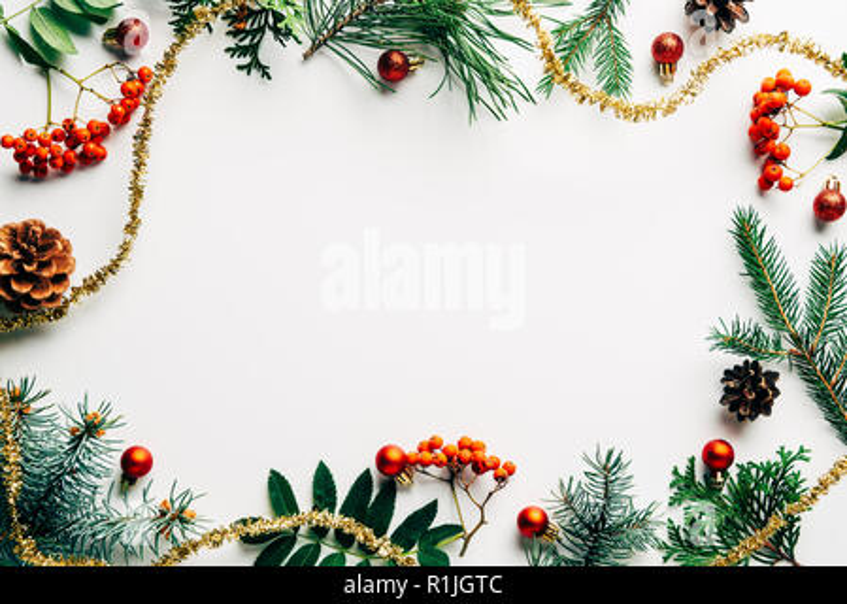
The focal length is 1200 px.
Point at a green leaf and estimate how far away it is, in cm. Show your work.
Location: (357, 504)
Edge pixels: (342, 544), (368, 470)
Apparent span = sqrt((368 - 342)^2 + (544 - 470)^2) = 78 px
Actual span ≈ 5.6 cm
Depth = focal length * actual span / apparent span = 1200 * 5.6 / 78 = 86.2 cm
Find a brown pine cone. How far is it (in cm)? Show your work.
Location: (749, 391)
Edge pixels: (740, 419), (757, 361)
Apparent span = sqrt((757 - 740)^2 + (419 - 361)^2) = 60 px
Actual span ≈ 4.5 cm
Depth = focal length * actual span / apparent span = 1200 * 4.5 / 60 = 90.0 cm
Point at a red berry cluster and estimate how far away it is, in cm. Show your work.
Location: (772, 129)
Edge pixels: (768, 189), (780, 70)
Apparent span = sqrt((780 - 768)^2 + (189 - 70)^2) = 120 px
Actual span ≈ 9.1 cm
Depth = focal length * actual span / apparent span = 1200 * 9.1 / 120 = 91.0 cm
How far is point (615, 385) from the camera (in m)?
0.896
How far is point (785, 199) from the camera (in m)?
0.925
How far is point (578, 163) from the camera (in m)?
0.909
